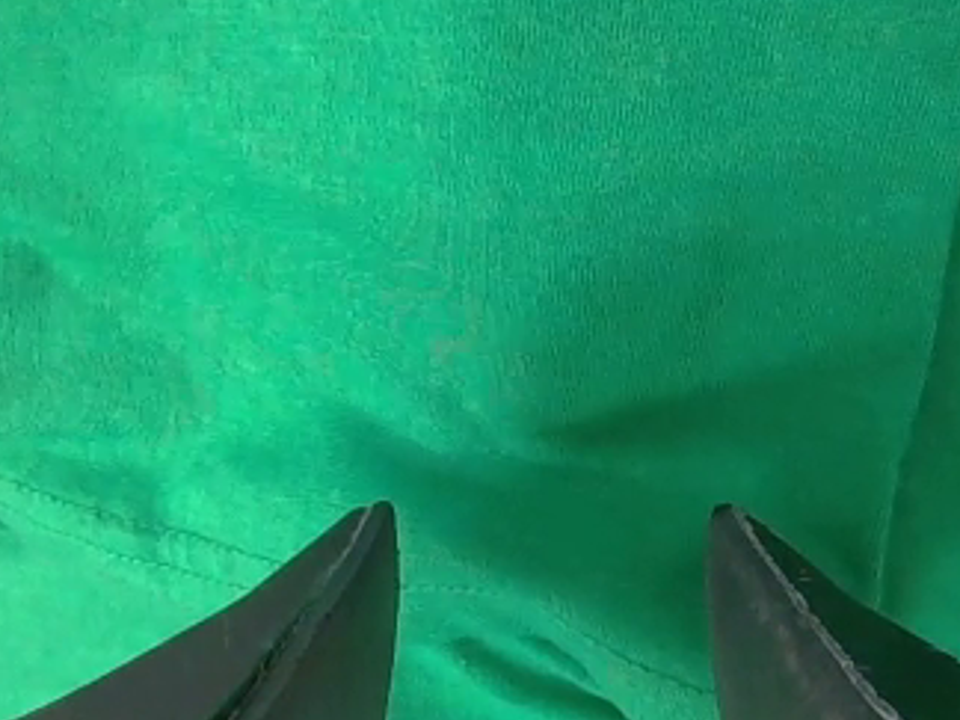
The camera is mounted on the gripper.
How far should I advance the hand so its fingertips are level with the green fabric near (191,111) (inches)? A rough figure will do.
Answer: 2in or so.
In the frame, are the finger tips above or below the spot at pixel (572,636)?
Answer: The finger tips appear above the spot at pixel (572,636) in the frame.
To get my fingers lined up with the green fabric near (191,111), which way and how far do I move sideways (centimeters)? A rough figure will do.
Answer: 5cm to the left.
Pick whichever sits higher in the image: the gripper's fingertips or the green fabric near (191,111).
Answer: The green fabric near (191,111) is higher in the image.
